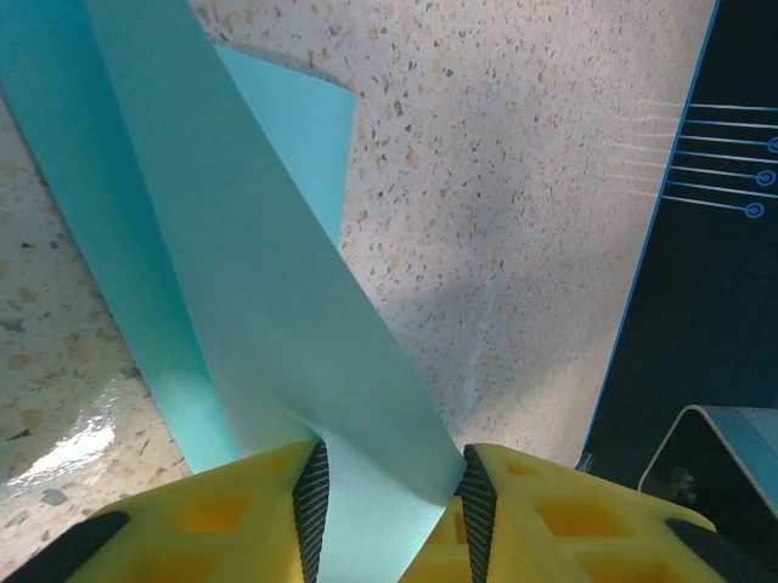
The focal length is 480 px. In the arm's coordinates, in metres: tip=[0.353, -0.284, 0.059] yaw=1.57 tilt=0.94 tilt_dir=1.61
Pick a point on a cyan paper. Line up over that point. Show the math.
Cyan paper: pixel (280, 354)
Going straight down, the gripper lands at: (376, 454)
Error right in the image ~ -0.008 m
Error up in the image ~ 0.022 m
Image right, in the arm's axes = (cos(yaw), sin(yaw)) = (cos(1.57), sin(1.57)) = (0.001, 1.000)
Image up, in the arm's axes = (-sin(yaw), cos(yaw)) = (-1.000, 0.001)
Move = error right * image right + error up * image up = -0.008 * (0.001, 1.000) + 0.022 * (-1.000, 0.001) = (-0.022, -0.008) m
Target = tip + move = (0.353, -0.284) + (-0.022, -0.008) = (0.331, -0.292) m
Distance to move = sqrt((-0.022)**2 + (-0.008)**2) = 0.023 m
Already lined up (within 0.02 m)? 0.023 >= 0.02, so no
